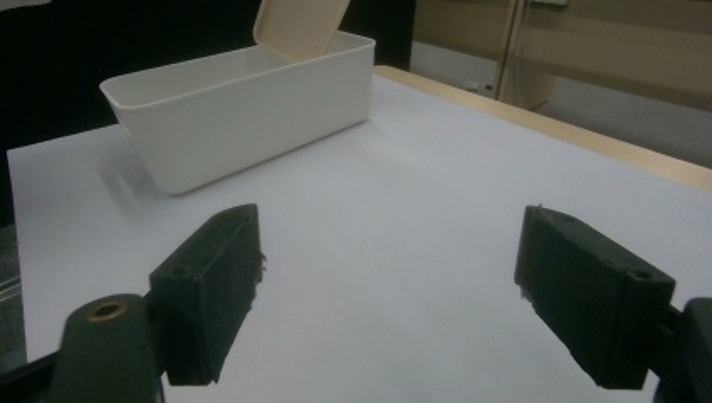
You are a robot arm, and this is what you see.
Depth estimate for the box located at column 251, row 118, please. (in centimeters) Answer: 35.1 centimeters
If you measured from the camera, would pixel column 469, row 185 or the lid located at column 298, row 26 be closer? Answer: pixel column 469, row 185
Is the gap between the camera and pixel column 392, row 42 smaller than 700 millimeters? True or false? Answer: false
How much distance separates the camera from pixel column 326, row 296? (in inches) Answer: 9.8 inches
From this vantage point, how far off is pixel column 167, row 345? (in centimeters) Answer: 6.7 centimeters
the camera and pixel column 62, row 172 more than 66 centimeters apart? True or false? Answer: false
